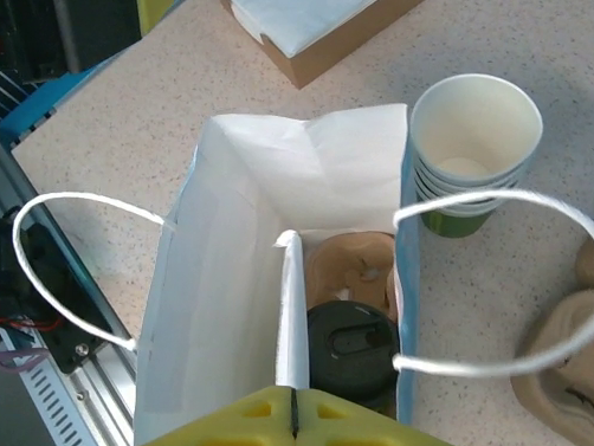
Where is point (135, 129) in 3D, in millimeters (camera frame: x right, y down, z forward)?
(-218, -126, 624)

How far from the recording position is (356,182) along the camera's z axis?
1.058 ft

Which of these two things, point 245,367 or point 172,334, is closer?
point 172,334

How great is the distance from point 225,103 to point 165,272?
0.40 m

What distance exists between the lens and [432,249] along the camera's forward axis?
0.48 m

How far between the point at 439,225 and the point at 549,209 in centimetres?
12.8

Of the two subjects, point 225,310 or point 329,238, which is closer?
point 225,310

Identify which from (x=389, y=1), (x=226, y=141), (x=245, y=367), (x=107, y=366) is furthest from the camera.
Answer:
(x=389, y=1)

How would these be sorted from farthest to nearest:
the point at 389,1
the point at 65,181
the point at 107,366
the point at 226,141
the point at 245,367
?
the point at 65,181 > the point at 389,1 > the point at 107,366 > the point at 245,367 > the point at 226,141

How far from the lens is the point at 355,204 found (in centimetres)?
36.6

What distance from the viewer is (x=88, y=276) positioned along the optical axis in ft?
1.82

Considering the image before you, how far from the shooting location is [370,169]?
0.30 m

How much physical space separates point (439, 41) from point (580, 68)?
15.7 cm

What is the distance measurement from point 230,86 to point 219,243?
0.36 metres

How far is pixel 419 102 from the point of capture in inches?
13.77

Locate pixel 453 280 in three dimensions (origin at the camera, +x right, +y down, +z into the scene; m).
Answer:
(0.157, 0.058, 0.466)

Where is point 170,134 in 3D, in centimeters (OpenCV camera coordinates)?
(-16.5, -11.6, 60.8)

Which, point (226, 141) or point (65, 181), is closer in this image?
point (226, 141)

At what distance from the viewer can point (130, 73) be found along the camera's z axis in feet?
2.17

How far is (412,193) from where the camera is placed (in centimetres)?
25.0

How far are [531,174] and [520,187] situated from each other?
0.02 meters

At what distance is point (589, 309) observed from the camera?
348 mm

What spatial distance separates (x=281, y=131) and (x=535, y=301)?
12.63 inches
